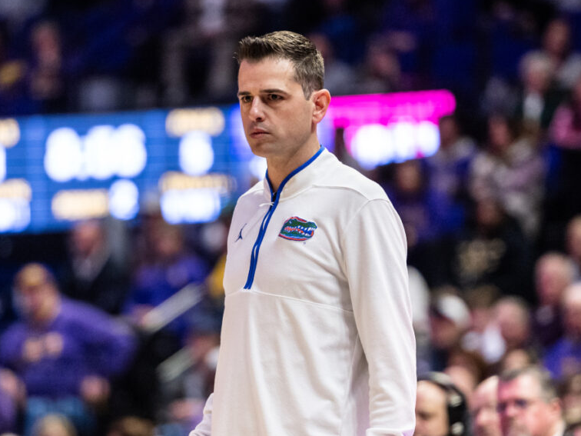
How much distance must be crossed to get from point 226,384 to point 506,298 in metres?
11.1

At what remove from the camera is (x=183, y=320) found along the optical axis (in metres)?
19.7

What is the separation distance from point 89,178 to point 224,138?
4.89 feet

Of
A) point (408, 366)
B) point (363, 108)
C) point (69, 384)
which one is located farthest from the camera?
point (363, 108)

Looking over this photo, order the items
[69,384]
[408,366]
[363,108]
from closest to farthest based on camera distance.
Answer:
[408,366]
[69,384]
[363,108]

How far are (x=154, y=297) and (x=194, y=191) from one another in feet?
6.46

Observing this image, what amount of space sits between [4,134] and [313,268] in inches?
682

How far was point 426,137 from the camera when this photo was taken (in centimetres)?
2071

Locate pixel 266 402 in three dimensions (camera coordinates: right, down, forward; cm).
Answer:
(-6, 43, 509)

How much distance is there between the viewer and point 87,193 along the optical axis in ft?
72.0

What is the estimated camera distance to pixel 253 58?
5405 mm

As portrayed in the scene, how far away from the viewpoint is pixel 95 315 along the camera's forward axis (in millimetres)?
17888

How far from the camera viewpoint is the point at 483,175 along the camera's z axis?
19.4 metres

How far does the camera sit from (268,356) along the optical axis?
203 inches

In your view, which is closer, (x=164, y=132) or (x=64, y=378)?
(x=64, y=378)

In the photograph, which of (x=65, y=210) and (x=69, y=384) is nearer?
(x=69, y=384)

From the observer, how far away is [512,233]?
58.3 feet

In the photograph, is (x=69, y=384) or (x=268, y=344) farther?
(x=69, y=384)

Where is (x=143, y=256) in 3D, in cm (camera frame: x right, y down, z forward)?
(-138, 36, 2042)

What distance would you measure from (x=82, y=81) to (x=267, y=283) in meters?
19.1

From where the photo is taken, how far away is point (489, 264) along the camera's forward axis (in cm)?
1791

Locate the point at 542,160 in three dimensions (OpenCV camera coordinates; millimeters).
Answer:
(2232, -511, 19327)

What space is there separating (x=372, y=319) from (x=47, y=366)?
12623mm
